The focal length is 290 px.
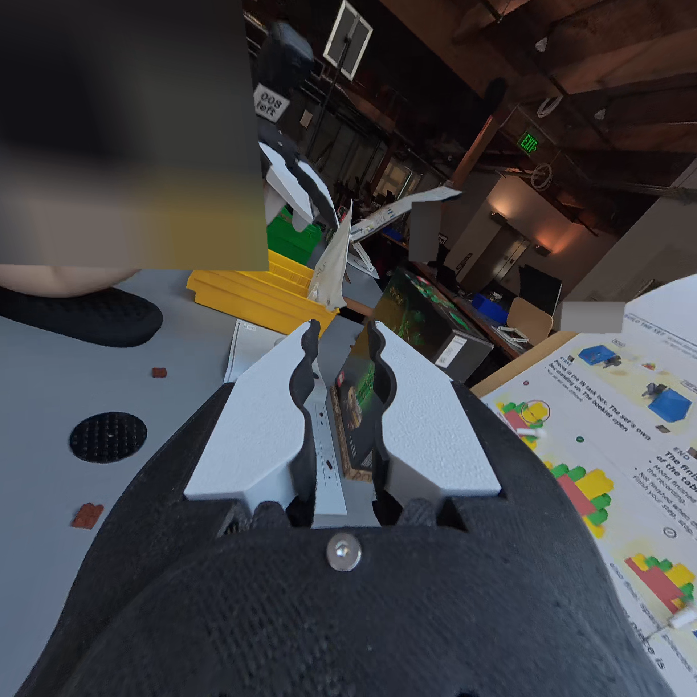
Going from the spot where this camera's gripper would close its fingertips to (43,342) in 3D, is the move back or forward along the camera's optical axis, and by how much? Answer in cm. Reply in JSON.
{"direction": "forward", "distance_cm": 20.7}

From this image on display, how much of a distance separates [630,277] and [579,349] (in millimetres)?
5241

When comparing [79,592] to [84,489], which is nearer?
[79,592]

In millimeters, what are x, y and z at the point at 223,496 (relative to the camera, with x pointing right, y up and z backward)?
(-27, -32, -63)

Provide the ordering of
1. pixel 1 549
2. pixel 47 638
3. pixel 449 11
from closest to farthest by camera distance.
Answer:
pixel 47 638, pixel 1 549, pixel 449 11

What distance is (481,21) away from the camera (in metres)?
3.39

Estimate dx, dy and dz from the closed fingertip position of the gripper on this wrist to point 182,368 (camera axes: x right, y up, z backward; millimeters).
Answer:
(-245, -43, -280)

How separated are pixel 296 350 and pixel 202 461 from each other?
5.1cm

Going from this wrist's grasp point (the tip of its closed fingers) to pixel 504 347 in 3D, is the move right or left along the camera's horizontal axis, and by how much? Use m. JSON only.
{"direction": "right", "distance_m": 0.980}

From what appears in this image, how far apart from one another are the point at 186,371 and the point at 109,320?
0.13m

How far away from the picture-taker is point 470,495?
6.3 cm

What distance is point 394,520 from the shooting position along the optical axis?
0.38 m

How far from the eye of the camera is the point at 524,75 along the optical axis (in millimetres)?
4246

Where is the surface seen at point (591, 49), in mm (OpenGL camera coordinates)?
(2700, 3326, -3253)

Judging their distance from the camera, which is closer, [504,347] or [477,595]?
[477,595]

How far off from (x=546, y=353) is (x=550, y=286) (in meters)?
1.69

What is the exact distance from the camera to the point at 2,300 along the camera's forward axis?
1.178 feet

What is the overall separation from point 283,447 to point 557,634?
58 mm

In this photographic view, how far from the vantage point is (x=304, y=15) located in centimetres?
373.4

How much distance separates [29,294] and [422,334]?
501 millimetres

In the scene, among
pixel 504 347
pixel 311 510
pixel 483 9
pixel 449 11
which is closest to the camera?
pixel 311 510

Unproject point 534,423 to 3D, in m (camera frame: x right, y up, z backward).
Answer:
(0.210, -0.085, -0.330)

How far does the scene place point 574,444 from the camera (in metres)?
0.29

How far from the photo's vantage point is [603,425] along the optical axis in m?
0.29

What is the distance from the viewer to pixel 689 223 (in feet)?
11.93

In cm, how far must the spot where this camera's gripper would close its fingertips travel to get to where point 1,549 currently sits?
30.8

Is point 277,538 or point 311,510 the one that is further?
point 311,510
